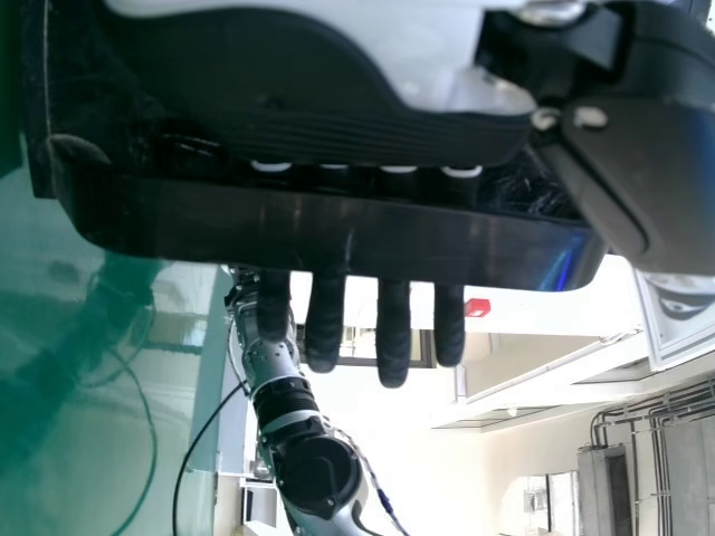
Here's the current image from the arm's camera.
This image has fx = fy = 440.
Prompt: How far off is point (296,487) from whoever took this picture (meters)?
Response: Roughly 0.299 m.

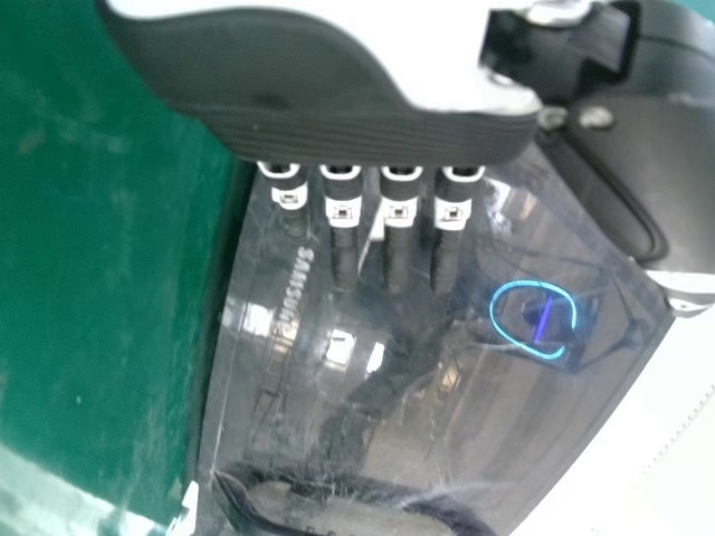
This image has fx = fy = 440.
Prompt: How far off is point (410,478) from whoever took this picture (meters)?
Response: Roughly 0.282 m.

